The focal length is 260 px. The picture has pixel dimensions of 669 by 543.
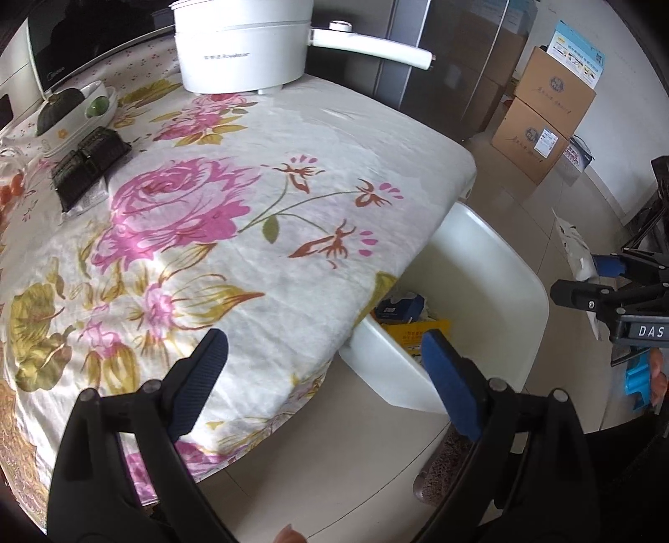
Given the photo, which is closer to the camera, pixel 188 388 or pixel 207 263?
pixel 188 388

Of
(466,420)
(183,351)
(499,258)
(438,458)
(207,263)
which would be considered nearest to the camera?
(466,420)

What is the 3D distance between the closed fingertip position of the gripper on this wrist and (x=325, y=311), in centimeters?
3.0

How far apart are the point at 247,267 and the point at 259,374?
73 mm

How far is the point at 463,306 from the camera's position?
390 mm

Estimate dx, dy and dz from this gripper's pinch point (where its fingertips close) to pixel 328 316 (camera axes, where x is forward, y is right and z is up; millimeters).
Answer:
(28, 3, 1)

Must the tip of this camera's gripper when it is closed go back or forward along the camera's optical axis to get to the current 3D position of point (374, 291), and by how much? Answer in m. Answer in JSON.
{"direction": "forward", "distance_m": 0.042}

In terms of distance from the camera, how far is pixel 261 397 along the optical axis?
13.4 centimetres

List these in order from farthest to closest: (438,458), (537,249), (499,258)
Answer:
(537,249) → (438,458) → (499,258)

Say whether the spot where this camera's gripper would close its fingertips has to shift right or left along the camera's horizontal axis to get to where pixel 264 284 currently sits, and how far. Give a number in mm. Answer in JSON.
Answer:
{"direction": "left", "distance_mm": 38}

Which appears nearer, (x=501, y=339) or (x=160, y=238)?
(x=160, y=238)

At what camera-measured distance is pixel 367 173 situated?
0.774 ft

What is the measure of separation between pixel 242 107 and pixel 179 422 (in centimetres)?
36.2

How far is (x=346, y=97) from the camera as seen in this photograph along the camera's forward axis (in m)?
0.333

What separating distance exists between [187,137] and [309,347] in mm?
274

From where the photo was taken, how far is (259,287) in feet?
0.542

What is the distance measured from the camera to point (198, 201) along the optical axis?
20.0 cm

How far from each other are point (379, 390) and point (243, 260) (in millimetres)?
323

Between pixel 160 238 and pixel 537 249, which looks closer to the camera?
pixel 160 238

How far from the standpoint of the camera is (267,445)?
0.352 metres

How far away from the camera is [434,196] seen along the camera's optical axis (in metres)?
0.231

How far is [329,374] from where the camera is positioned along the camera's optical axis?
0.428m

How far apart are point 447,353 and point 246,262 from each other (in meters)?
0.138

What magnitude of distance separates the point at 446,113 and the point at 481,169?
0.367 m

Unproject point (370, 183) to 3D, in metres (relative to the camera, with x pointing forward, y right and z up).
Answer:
(0.229, 0.044, 0.075)

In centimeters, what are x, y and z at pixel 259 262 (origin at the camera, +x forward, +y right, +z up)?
(17.5, -4.5, 0.1)

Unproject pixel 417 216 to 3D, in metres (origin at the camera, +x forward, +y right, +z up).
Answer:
(0.214, 0.083, 0.042)
